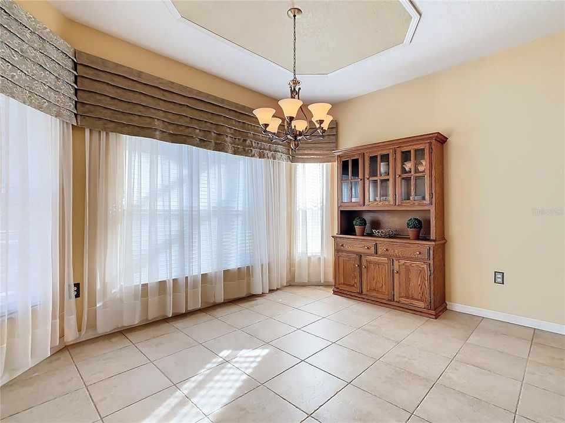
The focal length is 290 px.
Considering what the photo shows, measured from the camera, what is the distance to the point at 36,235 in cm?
216

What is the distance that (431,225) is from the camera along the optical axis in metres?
3.23

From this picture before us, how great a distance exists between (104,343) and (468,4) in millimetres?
4098

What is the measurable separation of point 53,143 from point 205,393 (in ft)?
7.22

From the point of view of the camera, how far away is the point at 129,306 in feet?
9.18

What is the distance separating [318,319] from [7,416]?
242cm

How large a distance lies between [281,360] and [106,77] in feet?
9.39

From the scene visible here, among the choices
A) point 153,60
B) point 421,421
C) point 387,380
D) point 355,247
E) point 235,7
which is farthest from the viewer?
point 355,247

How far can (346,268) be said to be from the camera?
12.6 feet

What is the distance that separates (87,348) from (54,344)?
24 centimetres

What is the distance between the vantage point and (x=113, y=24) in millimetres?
2564

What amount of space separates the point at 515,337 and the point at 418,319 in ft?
2.62

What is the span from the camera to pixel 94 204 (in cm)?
259

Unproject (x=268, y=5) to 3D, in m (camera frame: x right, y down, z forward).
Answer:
(-0.11, -1.65, 2.33)

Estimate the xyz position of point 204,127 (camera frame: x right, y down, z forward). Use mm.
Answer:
(-888, -958, 3305)

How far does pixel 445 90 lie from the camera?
11.0ft

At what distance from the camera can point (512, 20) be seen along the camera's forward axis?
2.46 m

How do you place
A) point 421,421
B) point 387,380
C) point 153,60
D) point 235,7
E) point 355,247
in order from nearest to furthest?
point 421,421, point 387,380, point 235,7, point 153,60, point 355,247

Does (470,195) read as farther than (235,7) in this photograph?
Yes

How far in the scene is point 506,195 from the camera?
2.94m

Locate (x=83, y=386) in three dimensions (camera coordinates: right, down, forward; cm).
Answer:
(-132, 116, 193)

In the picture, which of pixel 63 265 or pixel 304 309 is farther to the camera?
pixel 304 309

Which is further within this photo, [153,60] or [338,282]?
[338,282]
